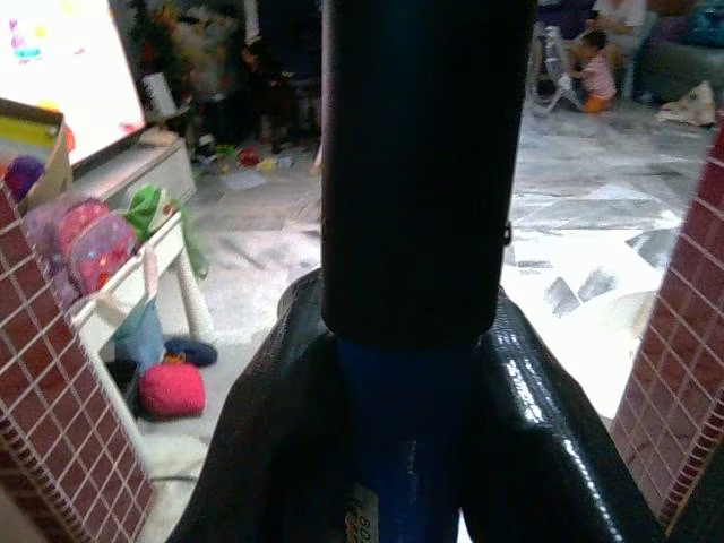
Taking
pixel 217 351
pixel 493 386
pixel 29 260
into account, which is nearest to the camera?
pixel 493 386

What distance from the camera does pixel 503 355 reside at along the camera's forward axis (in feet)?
0.207

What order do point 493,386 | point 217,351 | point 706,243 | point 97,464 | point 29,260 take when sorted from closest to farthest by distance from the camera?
point 493,386
point 706,243
point 29,260
point 97,464
point 217,351

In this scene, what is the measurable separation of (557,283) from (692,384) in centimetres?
80.7

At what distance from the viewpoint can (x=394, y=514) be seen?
0.069 m

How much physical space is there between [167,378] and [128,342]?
0.400 ft

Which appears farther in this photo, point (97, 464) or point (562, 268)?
point (562, 268)

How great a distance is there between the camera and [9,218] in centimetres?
57.2

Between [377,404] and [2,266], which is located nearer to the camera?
[377,404]

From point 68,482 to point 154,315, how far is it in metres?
0.530

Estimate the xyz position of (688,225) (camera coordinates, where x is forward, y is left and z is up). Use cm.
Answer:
(53.7, -38.8, 4.9)

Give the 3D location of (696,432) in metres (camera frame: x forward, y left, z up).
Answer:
(0.535, -0.395, -0.195)

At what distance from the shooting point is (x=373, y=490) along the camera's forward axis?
0.221 feet

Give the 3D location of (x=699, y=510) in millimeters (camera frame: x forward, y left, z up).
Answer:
(573, -426, -306)

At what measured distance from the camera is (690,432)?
54.6 cm

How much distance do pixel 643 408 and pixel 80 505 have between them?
0.837 metres

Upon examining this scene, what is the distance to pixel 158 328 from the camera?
1167 mm

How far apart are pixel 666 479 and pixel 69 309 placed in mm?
943

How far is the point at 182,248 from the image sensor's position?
1.097 metres

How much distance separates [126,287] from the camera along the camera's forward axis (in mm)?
883

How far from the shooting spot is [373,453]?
65mm

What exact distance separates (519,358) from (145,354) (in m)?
1.170

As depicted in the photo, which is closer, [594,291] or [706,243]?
[706,243]
